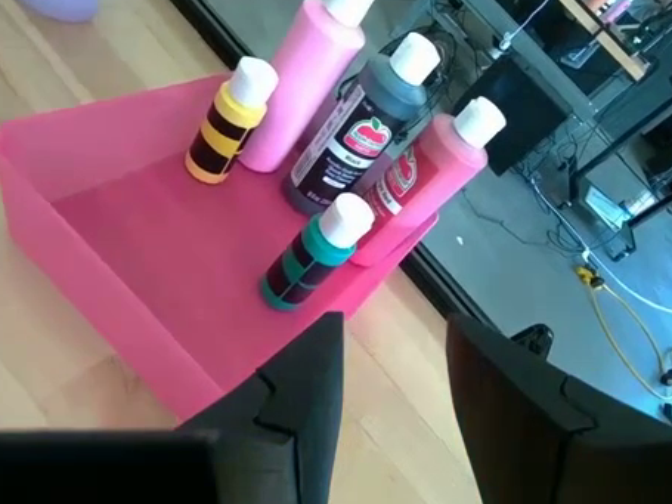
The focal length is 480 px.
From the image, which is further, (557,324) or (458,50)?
(458,50)

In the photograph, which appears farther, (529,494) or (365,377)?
(365,377)

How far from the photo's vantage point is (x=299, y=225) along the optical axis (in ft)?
1.314

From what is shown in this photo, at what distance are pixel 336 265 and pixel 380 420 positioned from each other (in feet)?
0.392

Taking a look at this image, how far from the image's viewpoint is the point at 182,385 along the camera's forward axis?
0.238 m

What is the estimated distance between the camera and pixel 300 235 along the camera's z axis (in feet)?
0.996

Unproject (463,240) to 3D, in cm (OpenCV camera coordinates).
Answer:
(56.7, -5.3, 211.9)

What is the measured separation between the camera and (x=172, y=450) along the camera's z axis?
0.035 meters

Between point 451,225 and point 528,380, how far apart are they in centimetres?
213.5

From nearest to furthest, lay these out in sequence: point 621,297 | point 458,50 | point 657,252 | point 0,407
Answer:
point 0,407 → point 621,297 → point 458,50 → point 657,252

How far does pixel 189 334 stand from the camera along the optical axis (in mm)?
296

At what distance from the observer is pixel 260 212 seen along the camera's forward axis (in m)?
0.385

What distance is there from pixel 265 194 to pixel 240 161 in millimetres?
35

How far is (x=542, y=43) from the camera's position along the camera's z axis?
2584 millimetres

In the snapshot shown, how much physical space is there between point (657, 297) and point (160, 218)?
3.387 metres

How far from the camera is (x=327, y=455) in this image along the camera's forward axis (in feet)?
0.276

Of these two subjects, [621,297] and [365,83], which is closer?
[365,83]

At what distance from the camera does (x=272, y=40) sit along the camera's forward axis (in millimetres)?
2275

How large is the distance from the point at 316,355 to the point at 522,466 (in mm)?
36

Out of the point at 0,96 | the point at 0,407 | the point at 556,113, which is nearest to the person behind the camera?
the point at 0,407

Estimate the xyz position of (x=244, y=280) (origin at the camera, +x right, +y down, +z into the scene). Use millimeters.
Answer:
(-64, 20, 341)

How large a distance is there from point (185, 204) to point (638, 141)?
360.9 centimetres

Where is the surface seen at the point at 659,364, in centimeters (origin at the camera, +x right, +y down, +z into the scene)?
(173.9, 60.3, 248.9)
